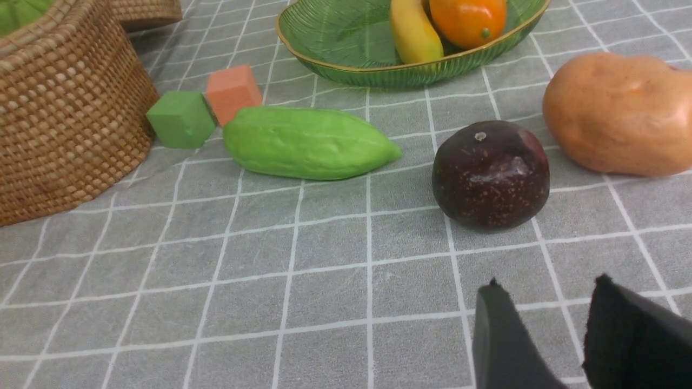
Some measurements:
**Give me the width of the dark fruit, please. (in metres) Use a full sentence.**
Measured across, the dark fruit comes to 0.062 m.

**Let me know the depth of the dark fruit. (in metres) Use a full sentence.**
From the lens, the dark fruit is about 0.253 m away.

